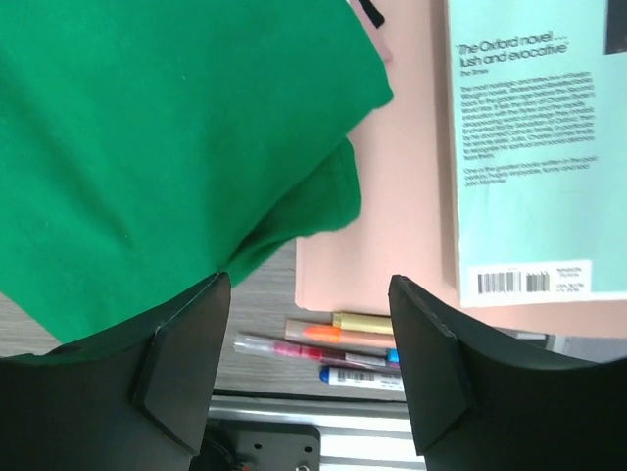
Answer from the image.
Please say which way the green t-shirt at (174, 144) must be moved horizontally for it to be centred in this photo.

Right.

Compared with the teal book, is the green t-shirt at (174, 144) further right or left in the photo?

Left.

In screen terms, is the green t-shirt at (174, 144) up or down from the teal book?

Down.

